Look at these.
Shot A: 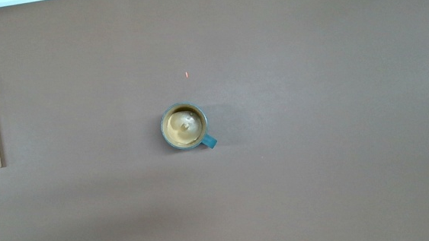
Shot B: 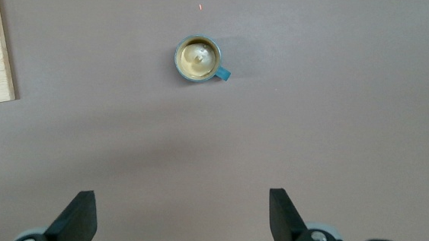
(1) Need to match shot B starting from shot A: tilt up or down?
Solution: Down.
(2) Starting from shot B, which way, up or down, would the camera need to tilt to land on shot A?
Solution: Up.
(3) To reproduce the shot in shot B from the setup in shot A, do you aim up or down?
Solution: Down.
